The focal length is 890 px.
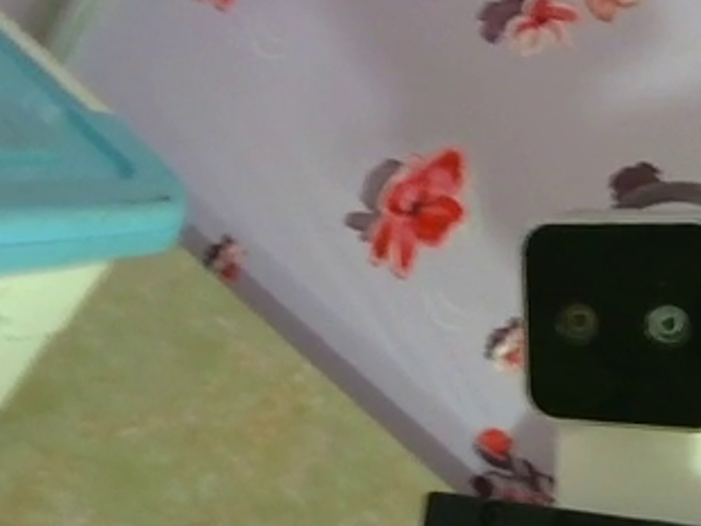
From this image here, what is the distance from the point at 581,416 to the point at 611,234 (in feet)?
0.124

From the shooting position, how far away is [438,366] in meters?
0.759

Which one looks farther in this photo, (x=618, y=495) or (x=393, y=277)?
(x=393, y=277)

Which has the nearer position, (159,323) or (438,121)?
(159,323)

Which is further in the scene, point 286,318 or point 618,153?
point 286,318

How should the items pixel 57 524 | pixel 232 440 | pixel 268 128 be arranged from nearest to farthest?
1. pixel 57 524
2. pixel 232 440
3. pixel 268 128

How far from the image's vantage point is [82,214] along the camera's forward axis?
1.090 feet

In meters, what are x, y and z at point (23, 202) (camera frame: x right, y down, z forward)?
(-0.107, -0.019, 0.318)

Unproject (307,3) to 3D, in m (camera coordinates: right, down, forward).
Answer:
(-0.033, -0.217, 0.773)

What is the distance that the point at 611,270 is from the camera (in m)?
0.169

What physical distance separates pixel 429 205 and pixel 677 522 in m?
0.579

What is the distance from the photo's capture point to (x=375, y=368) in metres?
0.785

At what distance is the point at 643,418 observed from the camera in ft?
0.558

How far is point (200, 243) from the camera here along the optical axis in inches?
33.29

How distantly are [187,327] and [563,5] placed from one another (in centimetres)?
37.5

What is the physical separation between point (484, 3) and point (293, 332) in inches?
12.66

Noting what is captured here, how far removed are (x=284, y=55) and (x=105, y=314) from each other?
0.285 meters

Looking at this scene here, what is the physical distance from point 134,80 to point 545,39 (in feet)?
1.249

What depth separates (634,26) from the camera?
66.1 cm

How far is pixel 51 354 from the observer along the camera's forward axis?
565mm

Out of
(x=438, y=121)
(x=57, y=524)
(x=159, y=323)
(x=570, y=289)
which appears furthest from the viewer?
(x=438, y=121)

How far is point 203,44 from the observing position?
821 mm

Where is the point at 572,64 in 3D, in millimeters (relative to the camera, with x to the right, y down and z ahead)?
(173, -155, 684)
